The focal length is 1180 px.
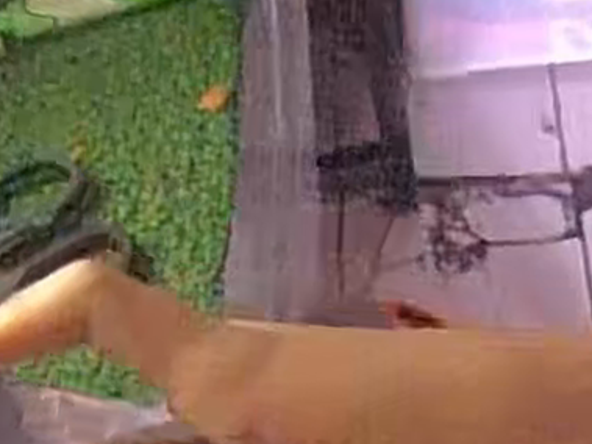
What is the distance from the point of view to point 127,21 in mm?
466

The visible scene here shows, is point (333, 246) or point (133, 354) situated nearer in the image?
point (133, 354)

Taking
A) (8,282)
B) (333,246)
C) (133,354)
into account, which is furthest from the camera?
(333,246)

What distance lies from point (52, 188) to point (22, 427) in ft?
0.495

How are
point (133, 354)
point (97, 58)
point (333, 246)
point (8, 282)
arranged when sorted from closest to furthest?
point (133, 354), point (8, 282), point (97, 58), point (333, 246)

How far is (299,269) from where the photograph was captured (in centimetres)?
157.6

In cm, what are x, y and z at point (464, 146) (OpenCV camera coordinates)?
(23.5, -10.7, 169.3)

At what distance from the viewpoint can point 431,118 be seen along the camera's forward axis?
1.680 meters

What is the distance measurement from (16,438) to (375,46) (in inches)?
52.66

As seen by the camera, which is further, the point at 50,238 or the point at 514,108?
the point at 514,108

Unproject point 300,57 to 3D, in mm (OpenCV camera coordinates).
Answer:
(5, -188, 1349)

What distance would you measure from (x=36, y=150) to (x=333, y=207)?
117.4 centimetres

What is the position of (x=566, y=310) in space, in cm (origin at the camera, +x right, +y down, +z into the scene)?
(35.2, 11.5, 161.3)

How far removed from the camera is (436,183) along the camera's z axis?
1.670 metres

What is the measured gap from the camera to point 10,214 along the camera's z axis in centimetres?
40.9

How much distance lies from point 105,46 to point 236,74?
2.12 inches

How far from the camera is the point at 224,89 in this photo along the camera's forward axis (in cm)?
43.9

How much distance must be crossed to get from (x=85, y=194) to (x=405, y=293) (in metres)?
1.239

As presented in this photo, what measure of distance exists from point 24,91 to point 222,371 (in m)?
0.217

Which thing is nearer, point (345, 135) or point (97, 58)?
point (97, 58)

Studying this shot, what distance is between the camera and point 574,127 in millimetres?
1738

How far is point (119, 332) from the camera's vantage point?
0.879 feet

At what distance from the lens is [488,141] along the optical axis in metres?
1.698
